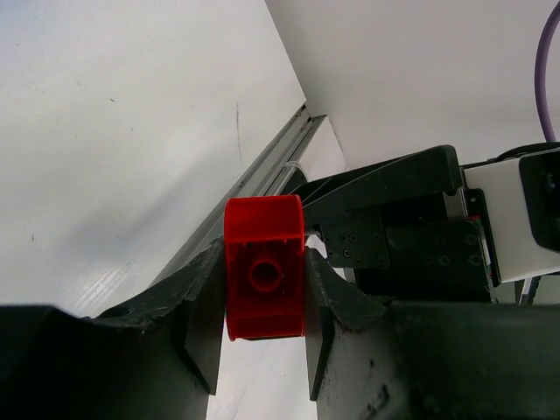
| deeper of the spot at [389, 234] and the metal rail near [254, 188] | the metal rail near [254, 188] |
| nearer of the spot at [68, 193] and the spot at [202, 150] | the spot at [68, 193] |
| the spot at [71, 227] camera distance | 30.2 cm |
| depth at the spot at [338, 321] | 7.0 cm |
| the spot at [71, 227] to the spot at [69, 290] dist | 5.5 cm |
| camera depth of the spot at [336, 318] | 7.3 cm |
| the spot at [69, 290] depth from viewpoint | 29.6 cm |
